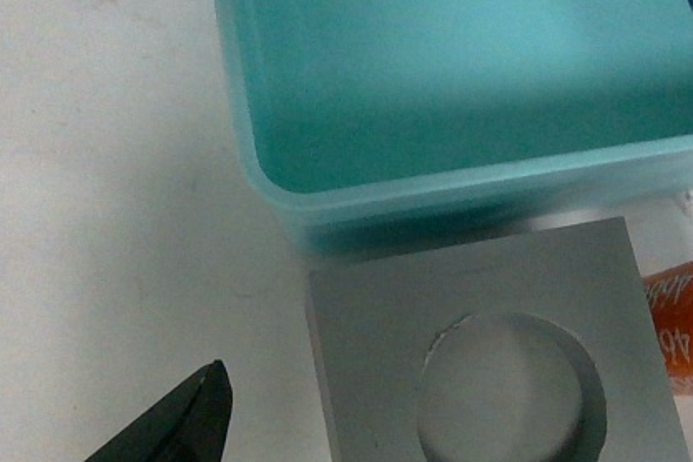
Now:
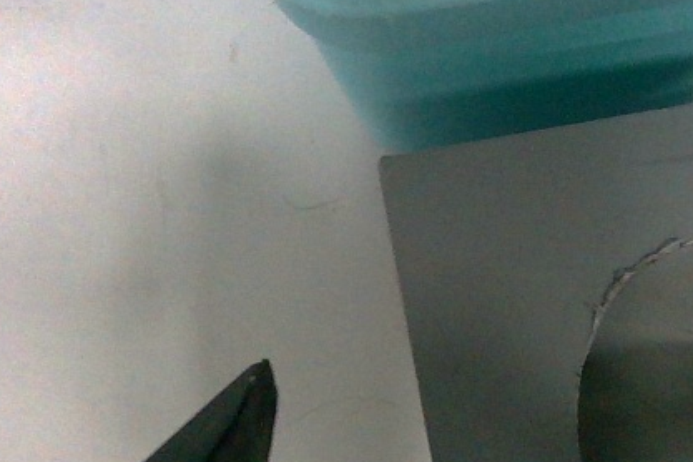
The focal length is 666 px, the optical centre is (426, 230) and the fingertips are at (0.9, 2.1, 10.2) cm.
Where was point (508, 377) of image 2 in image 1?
[378, 391]
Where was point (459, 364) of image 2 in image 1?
[349, 386]
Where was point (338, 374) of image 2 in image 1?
[265, 413]
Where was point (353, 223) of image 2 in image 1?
[278, 306]
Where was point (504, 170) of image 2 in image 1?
[378, 279]
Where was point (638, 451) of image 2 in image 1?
[451, 434]
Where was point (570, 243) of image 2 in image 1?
[412, 318]
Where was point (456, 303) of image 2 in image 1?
[348, 352]
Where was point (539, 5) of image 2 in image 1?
[399, 199]
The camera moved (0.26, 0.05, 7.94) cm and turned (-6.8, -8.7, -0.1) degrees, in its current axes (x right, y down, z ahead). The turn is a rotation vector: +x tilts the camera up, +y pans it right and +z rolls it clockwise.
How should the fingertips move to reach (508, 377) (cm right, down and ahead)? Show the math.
Same point in image 1: (378, 391)
Lens distortion: small
Corrected for the turn = (378, 391) rotated by (6.8, 8.7, 0.1) degrees = (479, 309)
Disparity in y = 309 − 377 = -68 px
Pixels from centre = 309 − 230 = 79 px
Depth = (focal length × move down − pixels from centre × move ahead) / disparity = (666 × 0.05 − 79 × 7.94) / (-68) = (33.3 − 627.26) / (-68) = -593.96 / (-68) = 8.7 cm
Right of the camera = (x − centre x) × depth / focal length = (508 − 426) × 8.7 / 666 = 1.1 cm
Down from the camera = (y − centre y) × depth / focal length = (377 − 230) × 8.7 / 666 = 1.9 cm
Offset = (right, down, depth) − fingertips = (1.1, 1.9, 8.7) − (0.9, 2.1, 10.2) = (0.2, -0.2, -1.5) cm
Between the fingers? yes
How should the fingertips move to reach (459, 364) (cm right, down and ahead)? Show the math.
Same point in image 1: (349, 386)
Lens distortion: small
Corrected for the turn = (349, 386) rotated by (6.8, 8.7, 0.1) degrees = (451, 304)
Disparity in y = 304 − 364 = -60 px
Pixels from centre = 304 − 230 = 74 px
Depth = (focal length × move down − pixels from centre × move ahead) / disparity = (666 × 0.05 − 74 × 7.94) / (-60) = (33.3 − 587.56) / (-60) = -554.26 / (-60) = 9.2 cm
Right of the camera = (x − centre x) × depth / focal length = (459 − 426) × 9.2 / 666 = 0.5 cm
Down from the camera = (y − centre y) × depth / focal length = (364 − 230) × 9.2 / 666 = 1.9 cm
Offset = (right, down, depth) − fingertips = (0.5, 1.9, 9.2) − (0.9, 2.1, 10.2) = (-0.4, -0.2, -1.0) cm
Between the fingers? yes
